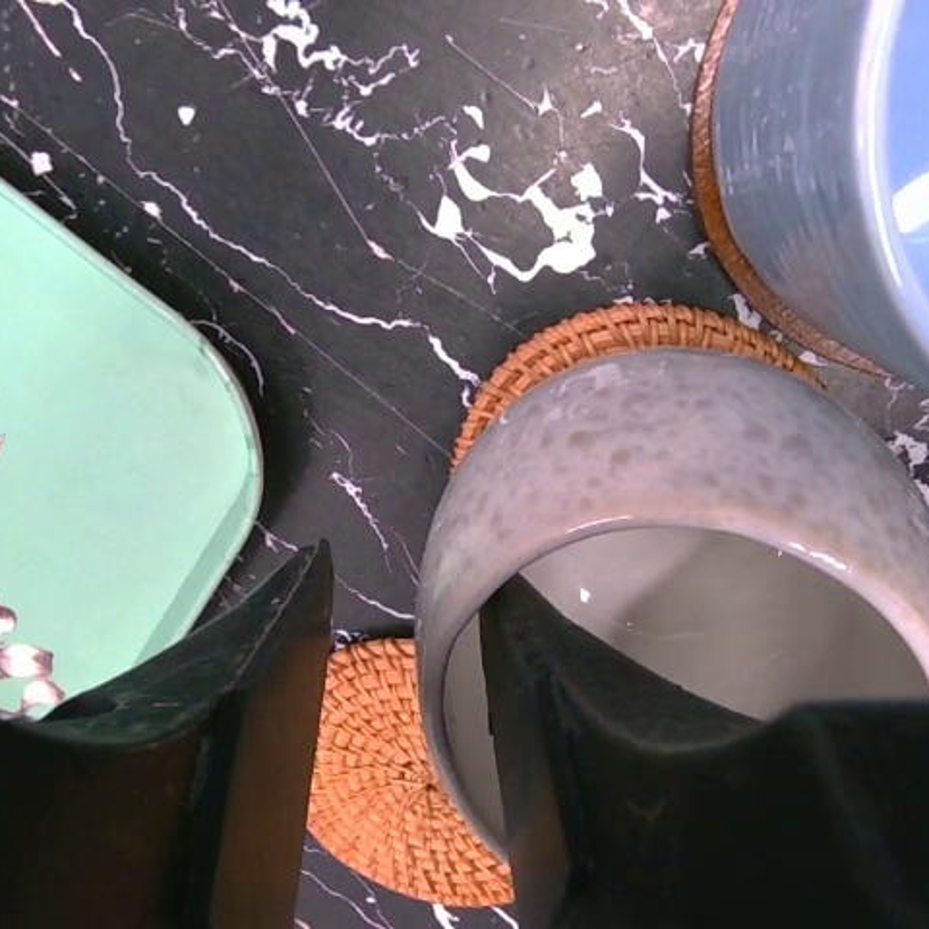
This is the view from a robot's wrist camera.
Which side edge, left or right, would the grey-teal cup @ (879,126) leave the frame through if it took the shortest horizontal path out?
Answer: right
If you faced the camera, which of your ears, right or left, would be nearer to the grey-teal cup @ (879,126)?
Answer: left
